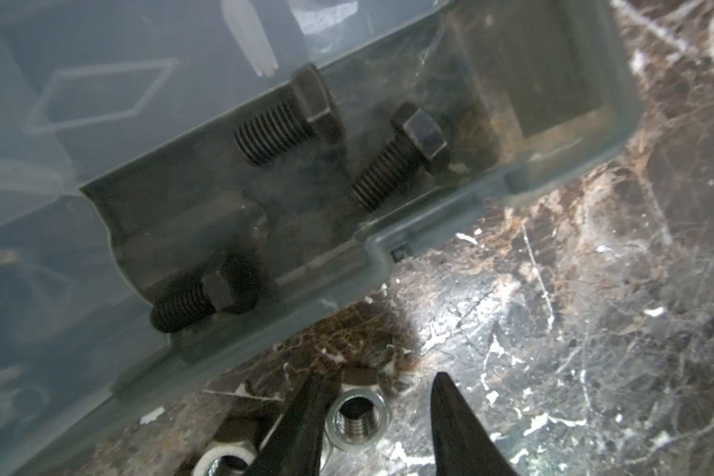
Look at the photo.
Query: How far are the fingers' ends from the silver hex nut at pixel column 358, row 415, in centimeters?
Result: roughly 1.9 cm
